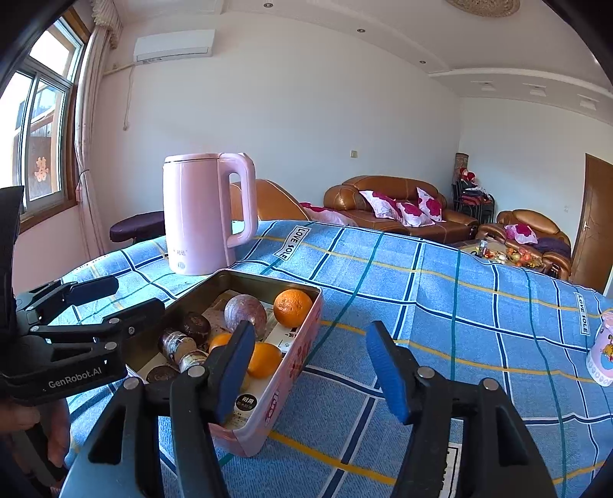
How far does the purple fruit at (x=245, y=312) lie from the point of view of this shot in centimetres? Return JSON. Answer: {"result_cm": 23.0}
What's the distance from my viewpoint to point (x=356, y=194) in centimetres? Return JSON. Answer: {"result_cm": 237.3}
Depth comparison between point (x=272, y=137) and point (x=248, y=181): which is farther? Return JSON. Answer: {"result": "point (x=272, y=137)"}
which one closer to camera, point (x=363, y=83) or point (x=121, y=349)? Return JSON. Answer: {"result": "point (x=121, y=349)"}
Is point (x=267, y=457) nearer than 30 cm to the camera or not? Return JSON. Answer: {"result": true}
Depth reading at point (x=440, y=283) in centimetres? Return JSON. Answer: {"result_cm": 32.9}
What's the straight distance from the purple fruit at (x=245, y=312) over to point (x=356, y=194) in centimetres? Return JSON. Answer: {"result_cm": 235.0}
